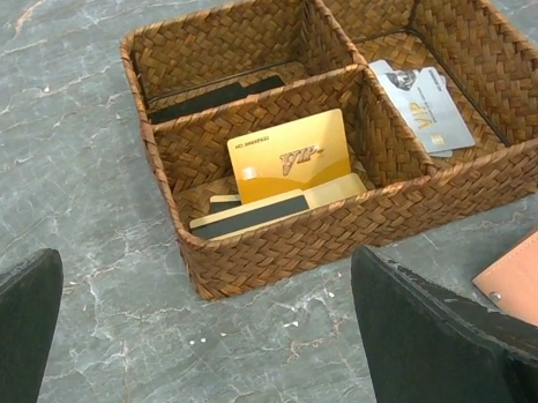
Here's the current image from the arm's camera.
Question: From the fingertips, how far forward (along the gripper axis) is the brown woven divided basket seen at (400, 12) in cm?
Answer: approximately 31.2 cm

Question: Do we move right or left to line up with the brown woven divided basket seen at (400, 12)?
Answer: right

